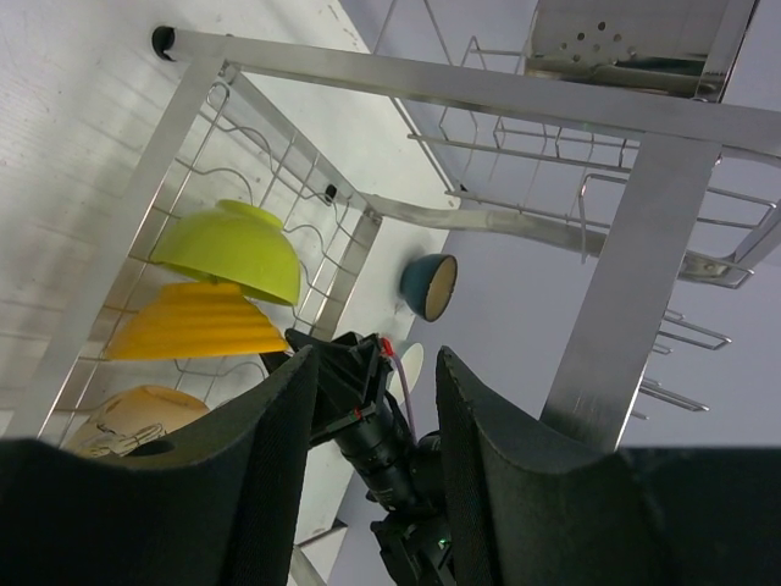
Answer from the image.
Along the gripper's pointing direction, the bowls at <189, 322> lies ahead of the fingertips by five inches.
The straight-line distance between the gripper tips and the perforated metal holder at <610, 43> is eight inches.
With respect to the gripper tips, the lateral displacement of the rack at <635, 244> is four inches to the right.
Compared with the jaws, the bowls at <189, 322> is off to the left.
